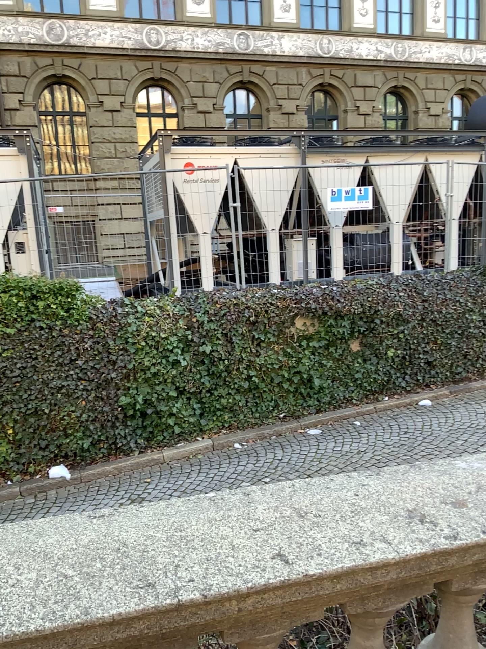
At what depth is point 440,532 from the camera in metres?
1.02

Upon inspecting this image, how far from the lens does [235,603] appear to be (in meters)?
0.92

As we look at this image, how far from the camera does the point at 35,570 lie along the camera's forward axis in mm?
895

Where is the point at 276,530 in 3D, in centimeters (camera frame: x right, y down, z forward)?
(6, 40, 102)

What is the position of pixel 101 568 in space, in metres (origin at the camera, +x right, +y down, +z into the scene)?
(-0.24, 0.42, 0.90)

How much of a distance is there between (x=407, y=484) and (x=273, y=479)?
0.30m

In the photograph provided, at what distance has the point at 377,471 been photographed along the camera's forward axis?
4.16 ft

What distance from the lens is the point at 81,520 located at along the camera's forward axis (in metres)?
1.05

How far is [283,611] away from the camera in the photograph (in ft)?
3.30

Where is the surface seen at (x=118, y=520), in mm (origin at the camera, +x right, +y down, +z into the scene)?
(-241, 396, 1052)

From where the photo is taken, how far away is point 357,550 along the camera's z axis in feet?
3.19

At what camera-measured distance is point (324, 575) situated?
950mm

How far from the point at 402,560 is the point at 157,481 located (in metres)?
0.57

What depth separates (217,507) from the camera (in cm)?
110
